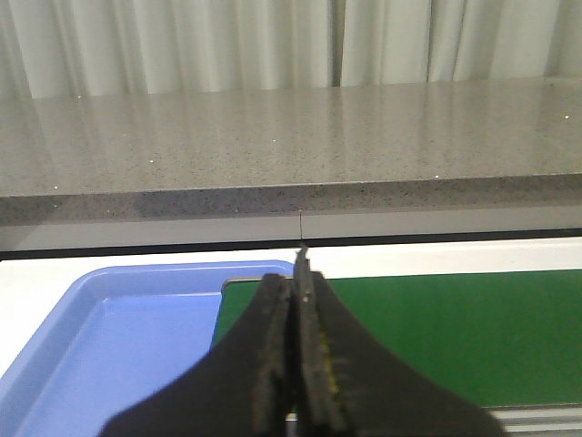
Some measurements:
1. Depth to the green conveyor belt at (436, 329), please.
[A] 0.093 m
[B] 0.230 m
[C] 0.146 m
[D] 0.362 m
[D] 0.362 m
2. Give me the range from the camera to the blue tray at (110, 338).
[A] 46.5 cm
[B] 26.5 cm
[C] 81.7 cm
[A] 46.5 cm
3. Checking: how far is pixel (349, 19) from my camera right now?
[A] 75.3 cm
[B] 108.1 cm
[B] 108.1 cm
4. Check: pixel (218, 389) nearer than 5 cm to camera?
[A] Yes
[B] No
[B] No
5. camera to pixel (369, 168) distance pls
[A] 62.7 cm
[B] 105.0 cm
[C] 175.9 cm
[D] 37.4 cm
[A] 62.7 cm
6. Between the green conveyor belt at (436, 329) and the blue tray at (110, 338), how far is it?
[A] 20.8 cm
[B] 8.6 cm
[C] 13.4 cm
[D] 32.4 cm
[D] 32.4 cm
